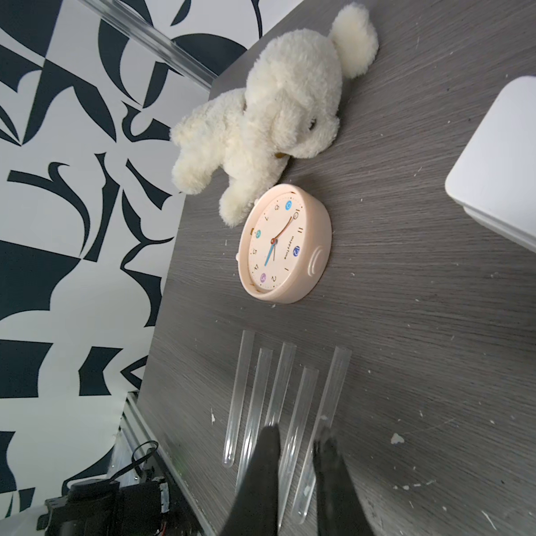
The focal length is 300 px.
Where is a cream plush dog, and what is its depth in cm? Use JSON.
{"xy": [268, 121], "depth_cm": 28.3}
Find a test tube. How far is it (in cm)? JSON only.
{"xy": [244, 360], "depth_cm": 37.8}
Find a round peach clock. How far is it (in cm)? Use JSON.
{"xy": [286, 239], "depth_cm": 31.4}
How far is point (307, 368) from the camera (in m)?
0.297
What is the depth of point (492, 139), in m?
0.163
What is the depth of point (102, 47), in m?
0.606
